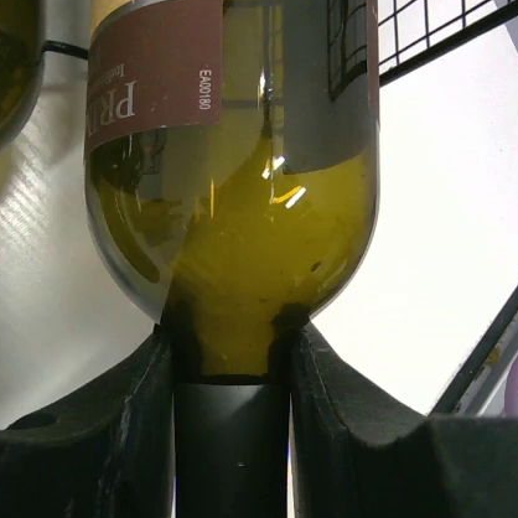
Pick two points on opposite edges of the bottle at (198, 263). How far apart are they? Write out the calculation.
Real span ≈ 6.3 cm
Opposite edges: (107, 263), (358, 263)
Span in the image = 358 − 107 = 251 px
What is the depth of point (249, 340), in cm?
11.4
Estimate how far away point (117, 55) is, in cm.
10.9
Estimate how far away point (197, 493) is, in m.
0.11
